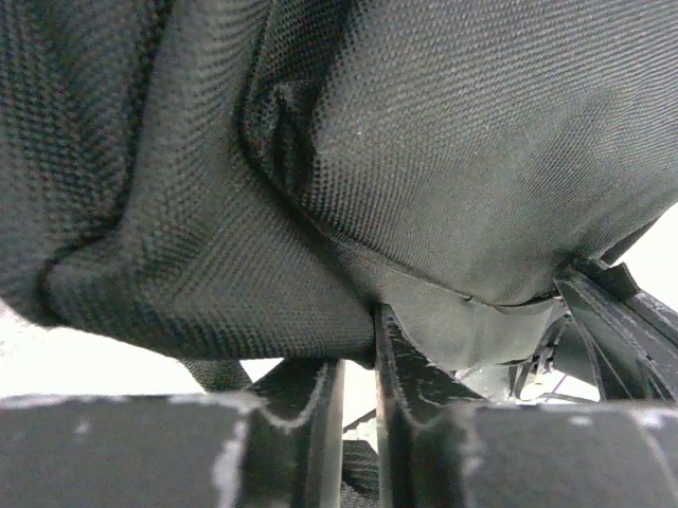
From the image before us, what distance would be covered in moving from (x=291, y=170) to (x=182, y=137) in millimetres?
23

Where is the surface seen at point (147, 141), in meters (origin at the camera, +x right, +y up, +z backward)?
(-0.029, 0.017, -0.070)

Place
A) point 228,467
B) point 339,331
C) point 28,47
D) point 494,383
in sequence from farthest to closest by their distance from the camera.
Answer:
point 494,383, point 339,331, point 28,47, point 228,467

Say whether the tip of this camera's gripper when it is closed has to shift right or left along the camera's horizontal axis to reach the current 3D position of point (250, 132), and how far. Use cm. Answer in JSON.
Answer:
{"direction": "left", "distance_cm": 2.3}

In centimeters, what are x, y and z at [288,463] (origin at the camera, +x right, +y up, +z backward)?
(-0.4, -1.9, -4.1)

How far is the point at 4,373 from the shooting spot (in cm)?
14.2

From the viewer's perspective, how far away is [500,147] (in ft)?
0.358

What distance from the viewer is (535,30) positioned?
9.3 centimetres

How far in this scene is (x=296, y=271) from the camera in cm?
10.0

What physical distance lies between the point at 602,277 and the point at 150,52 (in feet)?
0.475

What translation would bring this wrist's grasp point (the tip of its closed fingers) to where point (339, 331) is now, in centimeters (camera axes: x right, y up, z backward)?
(-0.7, 0.0, 3.9)

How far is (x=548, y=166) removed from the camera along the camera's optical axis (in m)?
0.123

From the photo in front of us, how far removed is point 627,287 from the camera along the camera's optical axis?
0.141m

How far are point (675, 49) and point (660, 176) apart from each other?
0.046m

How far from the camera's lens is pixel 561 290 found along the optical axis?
158mm

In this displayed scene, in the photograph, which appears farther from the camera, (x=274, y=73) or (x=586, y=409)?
(x=274, y=73)

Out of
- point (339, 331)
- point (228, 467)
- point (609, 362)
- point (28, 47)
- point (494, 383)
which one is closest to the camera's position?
point (228, 467)

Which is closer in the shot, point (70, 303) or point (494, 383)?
point (70, 303)

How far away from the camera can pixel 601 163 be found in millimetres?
130

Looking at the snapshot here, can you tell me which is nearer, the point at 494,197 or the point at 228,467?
the point at 228,467

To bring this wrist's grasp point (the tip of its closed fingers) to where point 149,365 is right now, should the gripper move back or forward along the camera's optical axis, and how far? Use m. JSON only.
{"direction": "forward", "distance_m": 0.025}

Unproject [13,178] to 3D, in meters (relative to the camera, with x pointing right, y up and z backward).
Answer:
(-0.046, 0.011, -0.067)

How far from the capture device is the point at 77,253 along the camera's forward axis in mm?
73

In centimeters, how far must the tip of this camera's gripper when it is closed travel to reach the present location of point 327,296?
4.3

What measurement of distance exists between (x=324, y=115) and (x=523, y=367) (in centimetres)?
44.4

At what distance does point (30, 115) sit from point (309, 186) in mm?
45

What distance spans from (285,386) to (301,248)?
0.102ft
